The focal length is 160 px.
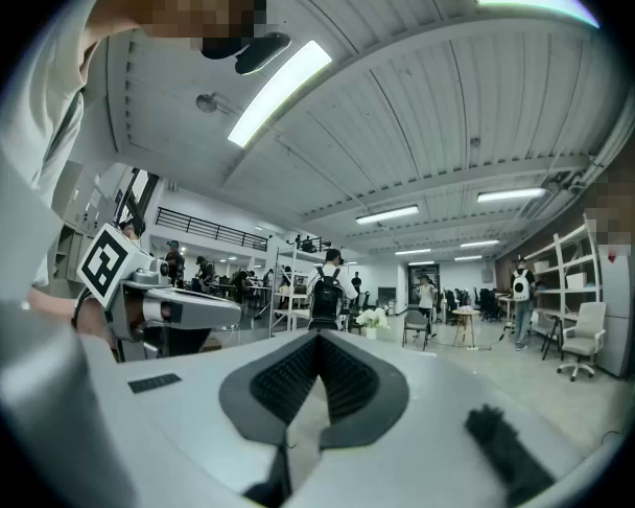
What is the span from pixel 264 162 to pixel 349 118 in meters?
1.348

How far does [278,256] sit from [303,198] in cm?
132.8

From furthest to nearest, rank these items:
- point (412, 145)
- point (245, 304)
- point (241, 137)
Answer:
point (245, 304) → point (412, 145) → point (241, 137)

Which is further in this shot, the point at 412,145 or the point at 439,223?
the point at 439,223

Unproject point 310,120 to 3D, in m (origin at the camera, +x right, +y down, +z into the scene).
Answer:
(-0.088, -1.483, 1.431)

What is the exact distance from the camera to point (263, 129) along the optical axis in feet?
4.660

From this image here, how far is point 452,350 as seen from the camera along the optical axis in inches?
84.98

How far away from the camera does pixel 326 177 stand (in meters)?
2.379

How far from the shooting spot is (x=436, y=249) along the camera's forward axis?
14.680 feet

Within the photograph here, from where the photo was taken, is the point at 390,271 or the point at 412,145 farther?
the point at 390,271

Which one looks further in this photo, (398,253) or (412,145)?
(398,253)

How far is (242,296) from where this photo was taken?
15.116 feet

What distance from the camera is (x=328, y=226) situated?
436.3cm

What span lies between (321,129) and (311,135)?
14.7 cm

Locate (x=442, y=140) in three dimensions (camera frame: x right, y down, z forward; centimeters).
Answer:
(153.5, -140.7, 135.0)

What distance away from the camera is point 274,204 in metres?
3.338

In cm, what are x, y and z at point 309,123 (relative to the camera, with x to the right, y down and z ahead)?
(-10.1, -147.6, 147.3)

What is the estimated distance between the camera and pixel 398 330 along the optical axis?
3937 mm

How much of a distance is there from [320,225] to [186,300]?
4376 mm

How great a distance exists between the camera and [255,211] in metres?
3.271

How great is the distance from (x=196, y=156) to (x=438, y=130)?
3.291 meters

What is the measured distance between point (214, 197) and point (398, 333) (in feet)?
18.268

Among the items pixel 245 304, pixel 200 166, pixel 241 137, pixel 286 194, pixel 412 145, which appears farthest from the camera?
pixel 245 304
